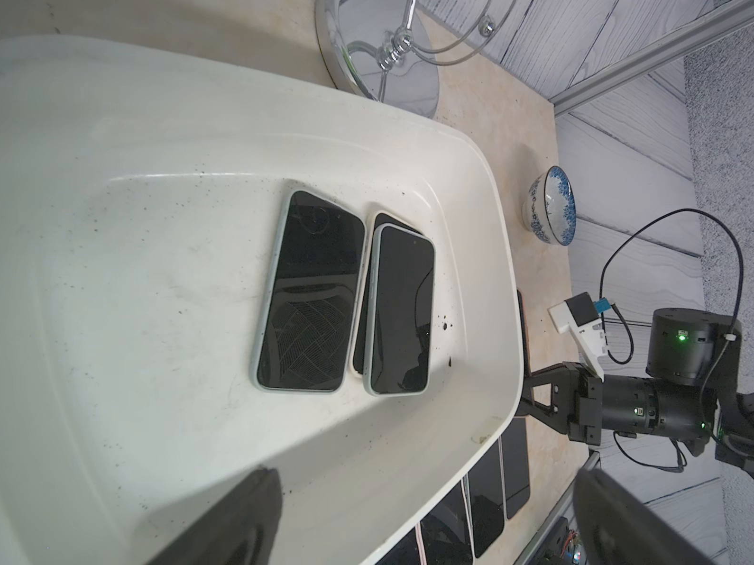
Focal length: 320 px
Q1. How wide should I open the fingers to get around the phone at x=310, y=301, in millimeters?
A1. about 69 millimeters

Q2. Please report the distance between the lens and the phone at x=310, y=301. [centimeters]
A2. about 25.3 centimeters

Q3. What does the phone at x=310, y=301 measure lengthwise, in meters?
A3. about 0.147 meters

